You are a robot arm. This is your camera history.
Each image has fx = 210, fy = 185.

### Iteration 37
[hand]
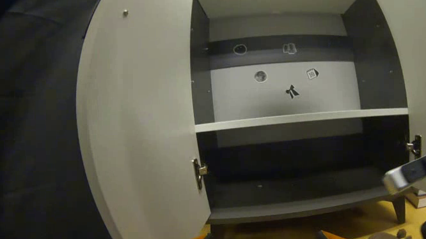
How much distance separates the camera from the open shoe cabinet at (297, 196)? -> 15.8 inches
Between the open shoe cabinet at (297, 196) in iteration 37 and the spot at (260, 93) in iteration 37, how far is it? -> 14.9 inches
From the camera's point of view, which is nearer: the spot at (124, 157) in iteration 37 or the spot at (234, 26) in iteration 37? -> the spot at (124, 157) in iteration 37

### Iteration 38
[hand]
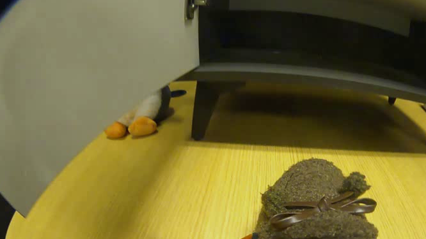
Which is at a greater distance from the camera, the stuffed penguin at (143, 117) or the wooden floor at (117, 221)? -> the stuffed penguin
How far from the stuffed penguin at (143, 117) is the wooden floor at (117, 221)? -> 10.1 inches
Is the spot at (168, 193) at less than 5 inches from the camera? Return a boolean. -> false
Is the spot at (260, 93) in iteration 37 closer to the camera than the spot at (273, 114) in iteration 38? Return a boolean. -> false
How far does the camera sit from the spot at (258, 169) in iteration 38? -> 10.9 inches

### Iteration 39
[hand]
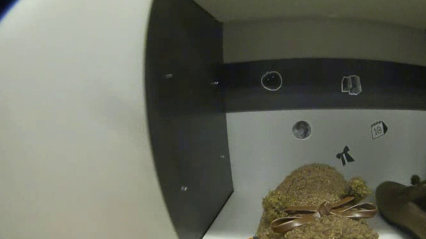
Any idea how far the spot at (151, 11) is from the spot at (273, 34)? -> 11.4 inches
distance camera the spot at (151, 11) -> 7.5 inches
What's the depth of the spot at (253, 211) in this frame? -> 14.0 inches
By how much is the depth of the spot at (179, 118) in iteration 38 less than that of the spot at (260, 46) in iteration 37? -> 7.1 inches
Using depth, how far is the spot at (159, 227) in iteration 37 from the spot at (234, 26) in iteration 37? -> 28.0 inches
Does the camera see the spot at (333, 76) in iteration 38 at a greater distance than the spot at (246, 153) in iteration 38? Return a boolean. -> false
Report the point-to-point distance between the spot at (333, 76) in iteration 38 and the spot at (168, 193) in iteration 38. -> 11.8 inches
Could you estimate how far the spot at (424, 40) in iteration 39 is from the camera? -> 9.9 inches
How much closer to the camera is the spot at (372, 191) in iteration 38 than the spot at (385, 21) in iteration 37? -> 5.4 inches
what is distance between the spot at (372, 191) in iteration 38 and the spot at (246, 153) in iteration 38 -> 8.0 inches
